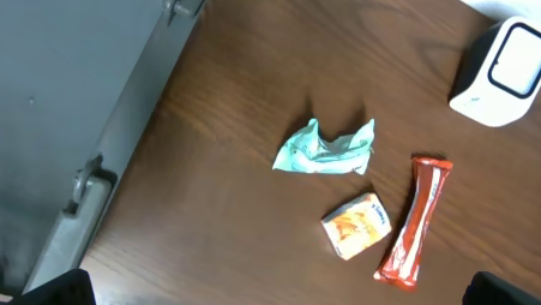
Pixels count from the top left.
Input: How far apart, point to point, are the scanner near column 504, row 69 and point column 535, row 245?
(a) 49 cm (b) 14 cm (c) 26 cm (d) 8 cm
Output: (c) 26 cm
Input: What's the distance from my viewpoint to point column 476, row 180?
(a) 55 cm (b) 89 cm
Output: (a) 55 cm
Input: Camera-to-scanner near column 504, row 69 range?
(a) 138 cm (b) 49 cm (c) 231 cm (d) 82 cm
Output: (b) 49 cm
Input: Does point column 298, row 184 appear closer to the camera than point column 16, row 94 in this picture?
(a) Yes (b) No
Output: (b) No
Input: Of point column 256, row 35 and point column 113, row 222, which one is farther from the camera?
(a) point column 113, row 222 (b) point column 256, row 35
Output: (b) point column 256, row 35
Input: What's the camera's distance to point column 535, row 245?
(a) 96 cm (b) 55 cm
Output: (b) 55 cm
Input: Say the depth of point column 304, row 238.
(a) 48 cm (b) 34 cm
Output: (a) 48 cm
